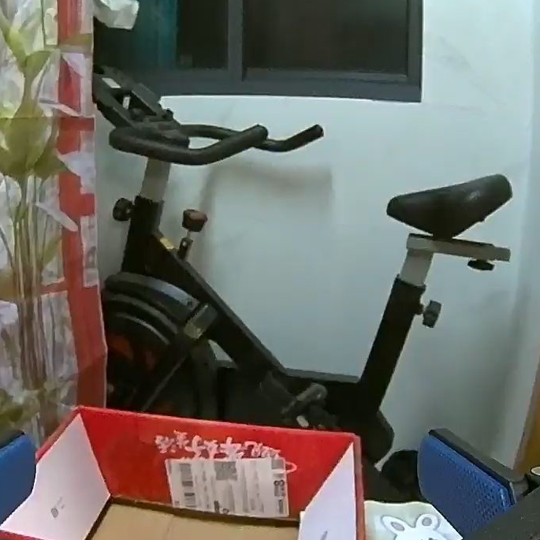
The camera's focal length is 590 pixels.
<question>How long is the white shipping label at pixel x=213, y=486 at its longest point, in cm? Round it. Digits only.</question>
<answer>13</answer>
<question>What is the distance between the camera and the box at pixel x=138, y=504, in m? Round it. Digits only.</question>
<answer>0.66</answer>
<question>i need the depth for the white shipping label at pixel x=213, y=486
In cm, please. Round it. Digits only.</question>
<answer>63</answer>
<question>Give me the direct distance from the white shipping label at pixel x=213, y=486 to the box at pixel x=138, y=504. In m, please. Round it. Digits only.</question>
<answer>0.10</answer>
